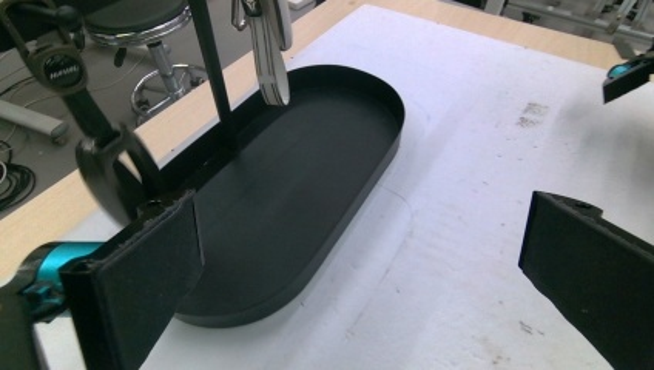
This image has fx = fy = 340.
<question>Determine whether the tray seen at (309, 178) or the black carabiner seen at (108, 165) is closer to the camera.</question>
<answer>The black carabiner is closest.</answer>
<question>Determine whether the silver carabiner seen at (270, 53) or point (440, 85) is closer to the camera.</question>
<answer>The silver carabiner seen at (270, 53) is closest.</answer>
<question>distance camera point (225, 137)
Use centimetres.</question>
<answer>About 32.2 cm from the camera.</answer>
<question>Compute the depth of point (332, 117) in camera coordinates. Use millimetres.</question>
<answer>Depth: 366 mm.</answer>
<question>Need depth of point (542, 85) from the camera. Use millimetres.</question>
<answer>About 401 mm.</answer>
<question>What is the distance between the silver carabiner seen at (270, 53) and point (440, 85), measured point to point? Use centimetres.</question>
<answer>approx 23.6 cm</answer>
